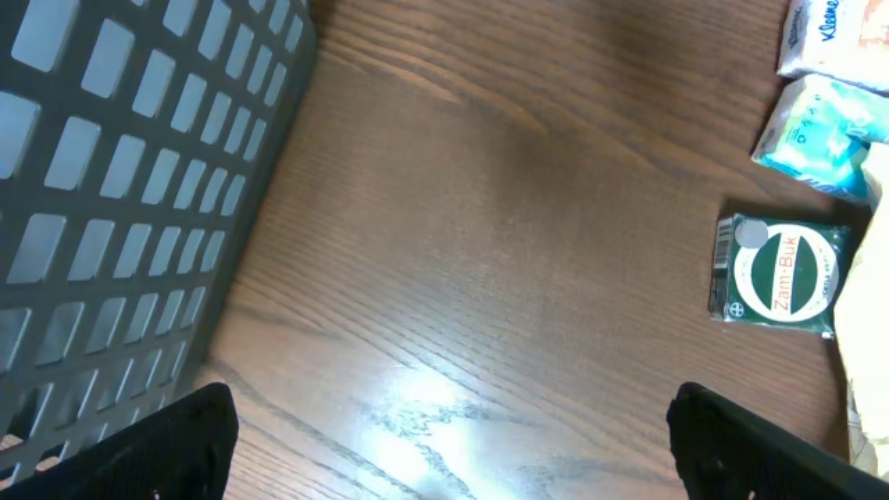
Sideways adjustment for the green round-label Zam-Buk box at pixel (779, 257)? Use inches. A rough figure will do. Right 8 inches
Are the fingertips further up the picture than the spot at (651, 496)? Yes
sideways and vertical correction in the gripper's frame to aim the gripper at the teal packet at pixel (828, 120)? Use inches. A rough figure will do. Right 9 inches and up 1 inch
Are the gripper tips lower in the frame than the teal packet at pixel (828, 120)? Yes
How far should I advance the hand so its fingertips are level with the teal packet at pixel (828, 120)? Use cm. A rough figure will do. 19 centimetres
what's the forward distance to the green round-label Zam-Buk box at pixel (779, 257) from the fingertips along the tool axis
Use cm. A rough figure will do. 16 centimetres
